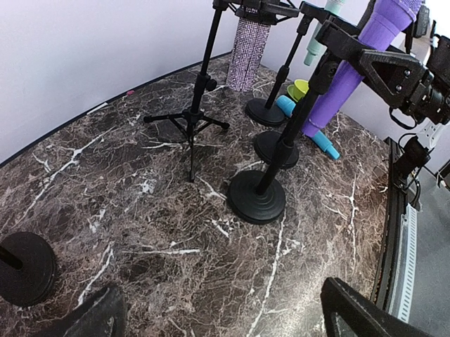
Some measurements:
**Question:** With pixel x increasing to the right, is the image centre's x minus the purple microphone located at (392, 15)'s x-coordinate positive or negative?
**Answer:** Negative

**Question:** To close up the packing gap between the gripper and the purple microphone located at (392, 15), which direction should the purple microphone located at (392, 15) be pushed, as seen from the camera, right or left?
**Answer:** Left

